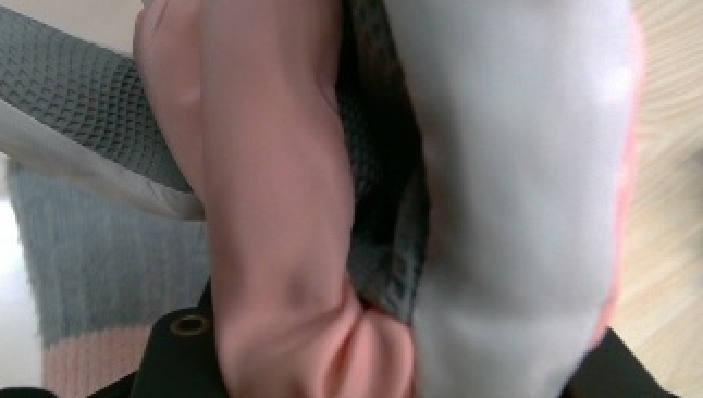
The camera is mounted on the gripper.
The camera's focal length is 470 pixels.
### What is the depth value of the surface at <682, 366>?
37.4 cm

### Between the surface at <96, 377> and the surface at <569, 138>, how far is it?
21.3 cm

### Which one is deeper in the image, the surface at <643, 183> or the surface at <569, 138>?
the surface at <643, 183>

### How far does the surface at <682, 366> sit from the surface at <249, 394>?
42.2 cm

